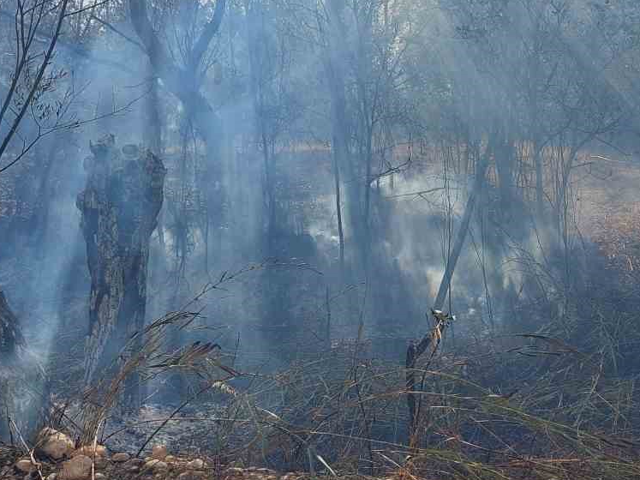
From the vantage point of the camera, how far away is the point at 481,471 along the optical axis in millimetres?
4779

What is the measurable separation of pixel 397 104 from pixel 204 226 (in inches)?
172

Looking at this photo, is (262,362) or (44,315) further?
(44,315)

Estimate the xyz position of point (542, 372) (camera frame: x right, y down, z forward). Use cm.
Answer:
(249, 147, 1000)

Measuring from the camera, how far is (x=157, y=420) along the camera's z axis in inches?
371

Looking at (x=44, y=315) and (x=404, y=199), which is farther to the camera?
(x=404, y=199)

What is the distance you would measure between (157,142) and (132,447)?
4325mm

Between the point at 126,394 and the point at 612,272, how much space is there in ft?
25.6

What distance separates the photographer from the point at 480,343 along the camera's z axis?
1128 cm

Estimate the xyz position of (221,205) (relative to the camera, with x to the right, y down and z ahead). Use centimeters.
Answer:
(-199, -73, 1871)

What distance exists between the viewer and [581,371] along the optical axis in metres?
9.58

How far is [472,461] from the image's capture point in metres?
4.80

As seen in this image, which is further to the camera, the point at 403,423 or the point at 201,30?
the point at 201,30

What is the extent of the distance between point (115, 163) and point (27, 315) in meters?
6.67

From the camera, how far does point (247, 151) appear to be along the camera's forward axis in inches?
793

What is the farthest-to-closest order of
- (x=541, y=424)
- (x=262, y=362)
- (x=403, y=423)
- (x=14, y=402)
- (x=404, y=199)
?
(x=404, y=199), (x=262, y=362), (x=403, y=423), (x=14, y=402), (x=541, y=424)

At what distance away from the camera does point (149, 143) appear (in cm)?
1148

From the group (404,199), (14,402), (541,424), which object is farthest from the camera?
(404,199)

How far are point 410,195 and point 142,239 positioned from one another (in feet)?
28.8

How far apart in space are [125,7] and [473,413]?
9.25 meters

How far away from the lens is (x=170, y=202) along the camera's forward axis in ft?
58.2

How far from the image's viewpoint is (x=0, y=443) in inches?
217

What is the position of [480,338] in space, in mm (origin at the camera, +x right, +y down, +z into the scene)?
(2046, 1244, 11455)
